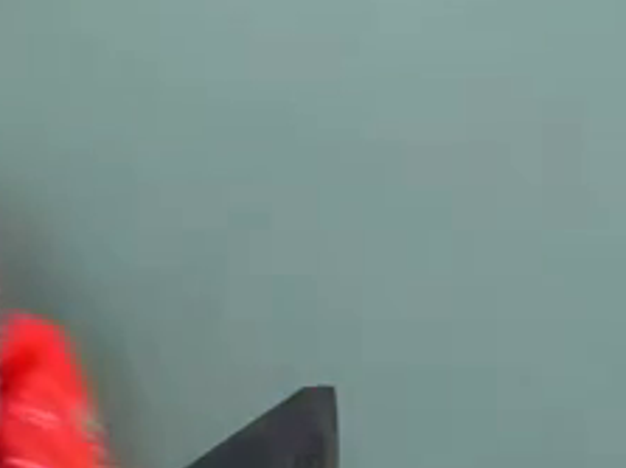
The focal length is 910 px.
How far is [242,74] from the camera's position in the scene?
26.4 centimetres

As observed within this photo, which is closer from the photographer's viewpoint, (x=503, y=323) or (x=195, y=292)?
(x=503, y=323)

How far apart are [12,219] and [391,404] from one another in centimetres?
12.6

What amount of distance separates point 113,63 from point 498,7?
114mm

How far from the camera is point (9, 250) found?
268mm

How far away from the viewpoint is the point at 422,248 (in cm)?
22.2

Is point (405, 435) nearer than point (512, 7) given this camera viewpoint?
Yes

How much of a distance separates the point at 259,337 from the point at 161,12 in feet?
0.362

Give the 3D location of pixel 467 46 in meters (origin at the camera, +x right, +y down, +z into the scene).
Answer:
(0.041, -0.049, 0.241)

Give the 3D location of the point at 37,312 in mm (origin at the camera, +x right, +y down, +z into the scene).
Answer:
(-71, 21, 256)

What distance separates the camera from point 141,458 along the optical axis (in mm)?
227

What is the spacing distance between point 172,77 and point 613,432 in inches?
6.25

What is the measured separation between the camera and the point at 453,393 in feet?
0.673

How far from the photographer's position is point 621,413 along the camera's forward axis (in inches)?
7.46

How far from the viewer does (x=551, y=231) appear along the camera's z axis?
21.2 cm

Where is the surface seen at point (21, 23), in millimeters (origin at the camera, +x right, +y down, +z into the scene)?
(-88, -64, 303)

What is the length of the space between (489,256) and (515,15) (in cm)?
6.8

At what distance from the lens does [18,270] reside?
0.867ft

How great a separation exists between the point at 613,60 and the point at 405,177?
0.060 m

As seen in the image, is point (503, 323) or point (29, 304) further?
point (29, 304)

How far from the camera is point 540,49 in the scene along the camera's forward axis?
0.233m
